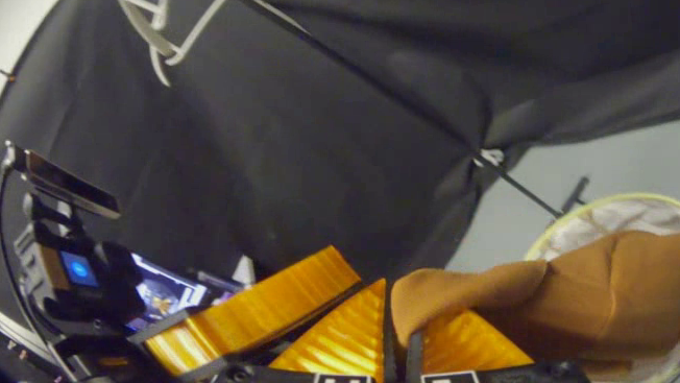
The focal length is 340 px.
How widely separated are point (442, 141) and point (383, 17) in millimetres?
539

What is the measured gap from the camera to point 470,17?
28.11 inches

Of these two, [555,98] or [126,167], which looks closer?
[555,98]

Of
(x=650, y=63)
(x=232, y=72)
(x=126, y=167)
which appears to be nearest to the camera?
(x=650, y=63)

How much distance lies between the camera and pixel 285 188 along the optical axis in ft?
4.66

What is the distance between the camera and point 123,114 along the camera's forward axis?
1.27 m

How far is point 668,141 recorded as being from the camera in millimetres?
550

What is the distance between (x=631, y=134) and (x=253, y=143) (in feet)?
4.26

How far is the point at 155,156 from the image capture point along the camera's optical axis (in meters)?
1.30

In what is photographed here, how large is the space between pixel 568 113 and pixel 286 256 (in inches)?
49.14

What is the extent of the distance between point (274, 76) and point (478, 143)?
75.7 centimetres

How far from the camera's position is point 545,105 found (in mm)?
843

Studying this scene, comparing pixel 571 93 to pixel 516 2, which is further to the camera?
pixel 571 93

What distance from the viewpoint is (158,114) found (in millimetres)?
1268

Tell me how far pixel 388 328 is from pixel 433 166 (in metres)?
1.19

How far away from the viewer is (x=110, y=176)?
4.007 ft

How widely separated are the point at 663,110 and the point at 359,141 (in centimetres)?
99.9

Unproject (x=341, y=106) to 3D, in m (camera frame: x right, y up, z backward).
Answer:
(0.001, 0.315, -1.078)

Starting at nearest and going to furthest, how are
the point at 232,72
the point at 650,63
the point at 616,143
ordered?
the point at 650,63 < the point at 616,143 < the point at 232,72

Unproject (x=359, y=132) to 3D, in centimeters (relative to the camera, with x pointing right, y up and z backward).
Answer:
(6.5, 23.4, -115.0)

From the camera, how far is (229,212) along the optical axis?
1386mm

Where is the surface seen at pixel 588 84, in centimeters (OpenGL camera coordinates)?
(68.3, 32.2, -69.4)

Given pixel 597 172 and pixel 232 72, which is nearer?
pixel 597 172
